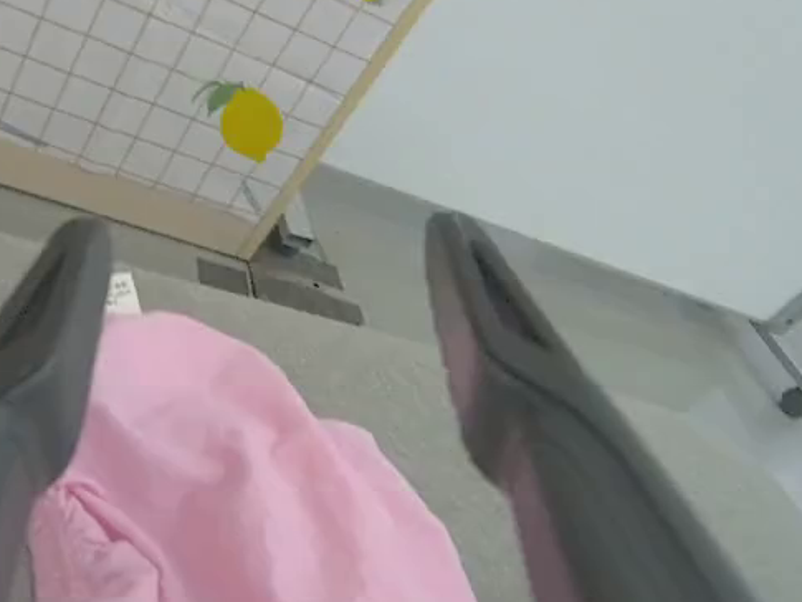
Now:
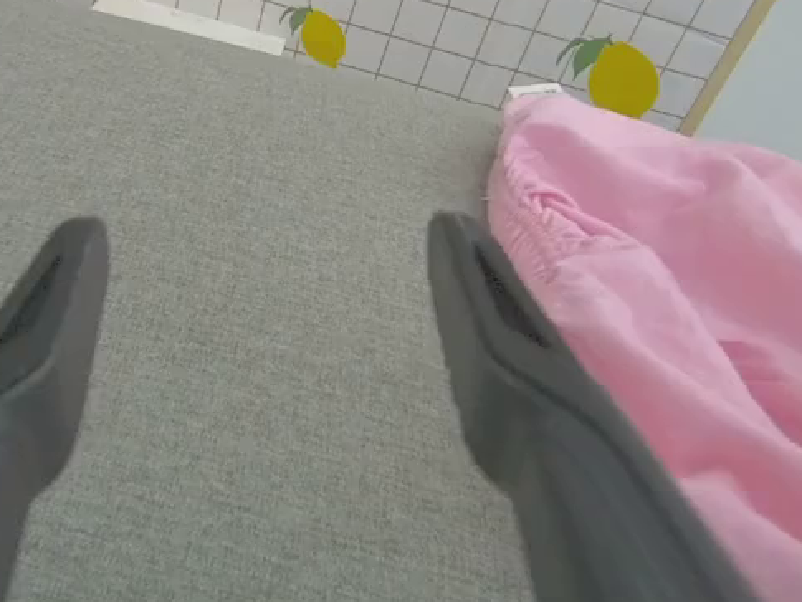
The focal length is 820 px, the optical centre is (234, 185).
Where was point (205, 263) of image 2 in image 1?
out of view
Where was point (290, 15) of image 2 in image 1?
out of view
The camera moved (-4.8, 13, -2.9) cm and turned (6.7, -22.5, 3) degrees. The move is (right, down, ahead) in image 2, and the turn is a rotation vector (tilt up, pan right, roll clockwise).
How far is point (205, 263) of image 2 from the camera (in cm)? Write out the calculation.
Same point in image 1: out of view, so can't triangulate
Depth ≈ 26.3 cm
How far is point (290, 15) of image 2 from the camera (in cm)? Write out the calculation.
Same point in image 1: out of view, so can't triangulate
Depth ≈ 86.5 cm
